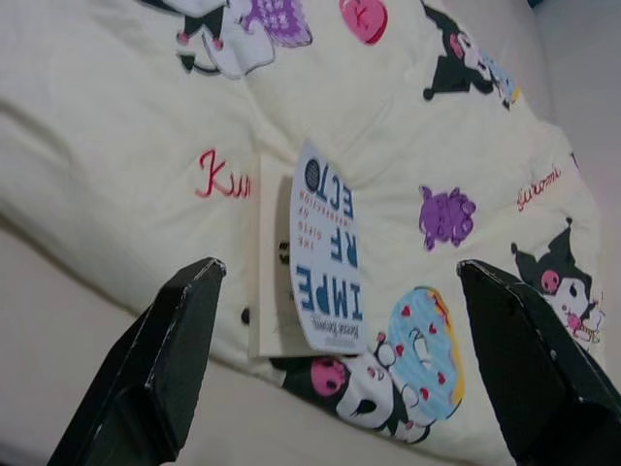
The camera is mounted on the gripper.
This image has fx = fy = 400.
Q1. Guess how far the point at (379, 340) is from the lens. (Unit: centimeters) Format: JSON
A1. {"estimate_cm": 44.9}

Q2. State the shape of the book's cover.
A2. Rectangular

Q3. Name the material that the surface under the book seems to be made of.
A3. Fabric

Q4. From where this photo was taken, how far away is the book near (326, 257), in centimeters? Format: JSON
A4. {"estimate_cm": 40.8}

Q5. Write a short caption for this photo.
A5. A book with a partly lifted cover lies on a cream surface printed with cartoon characters, between two black gripper fingers.

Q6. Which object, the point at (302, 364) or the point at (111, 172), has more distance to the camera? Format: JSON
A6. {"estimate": "point at (302, 364)"}

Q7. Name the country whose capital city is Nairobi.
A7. Nairobi is the capital of Kenya.

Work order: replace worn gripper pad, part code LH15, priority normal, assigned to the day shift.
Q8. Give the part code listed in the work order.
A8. The part code is LH15.

